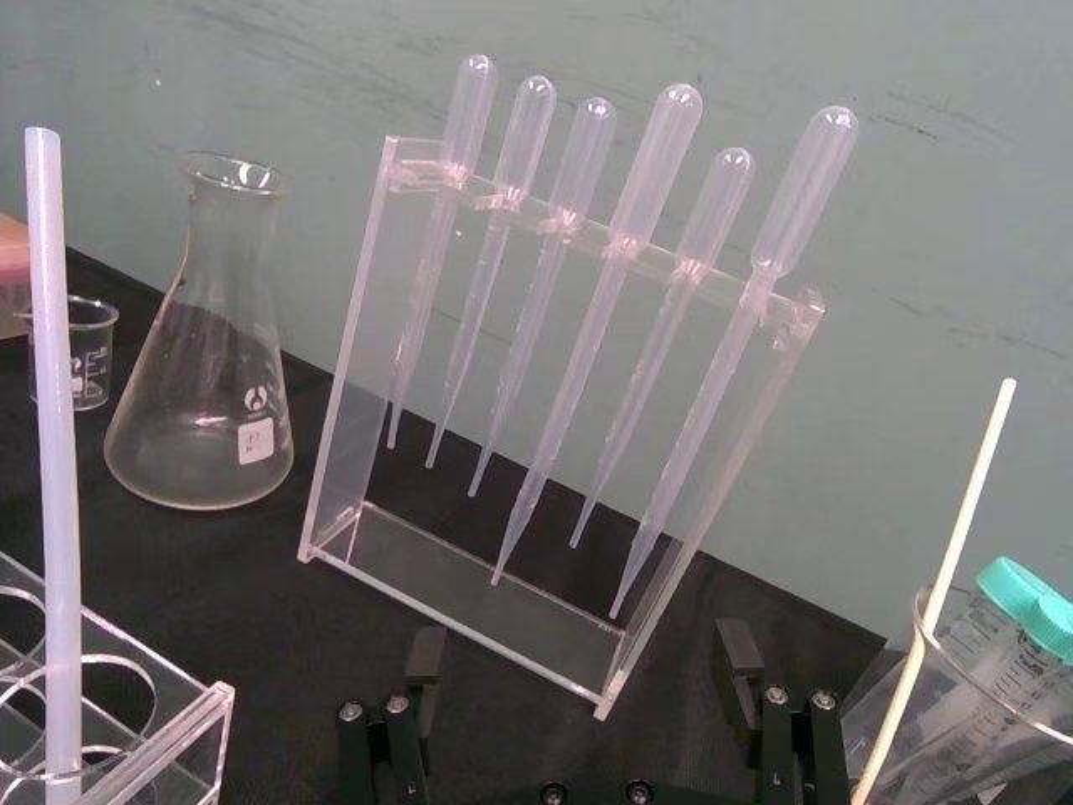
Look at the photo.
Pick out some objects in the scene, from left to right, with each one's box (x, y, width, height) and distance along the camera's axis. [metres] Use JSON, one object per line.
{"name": "clear glass beaker", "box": [18, 295, 101, 116], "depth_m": 0.344}
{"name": "translucent plastic tube", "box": [25, 127, 57, 678], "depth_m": 0.150}
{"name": "glass Erlenmeyer flask", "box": [104, 153, 189, 357], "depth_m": 0.293}
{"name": "clear acrylic pipette rack", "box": [298, 136, 525, 583], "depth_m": 0.316}
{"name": "plastic transfer pipette", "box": [387, 55, 109, 393], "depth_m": 0.224}
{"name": "plastic transfer pipette", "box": [426, 75, 131, 393], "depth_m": 0.217}
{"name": "plastic transfer pipette", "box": [468, 97, 149, 399], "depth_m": 0.209}
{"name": "plastic transfer pipette", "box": [491, 84, 211, 500], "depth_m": 0.198}
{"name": "plastic transfer pipette", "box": [570, 148, 183, 399], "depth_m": 0.200}
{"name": "plastic transfer pipette", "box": [610, 107, 248, 510], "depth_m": 0.193}
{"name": "clear glass beaker", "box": [847, 589, 226, 216], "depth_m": 0.229}

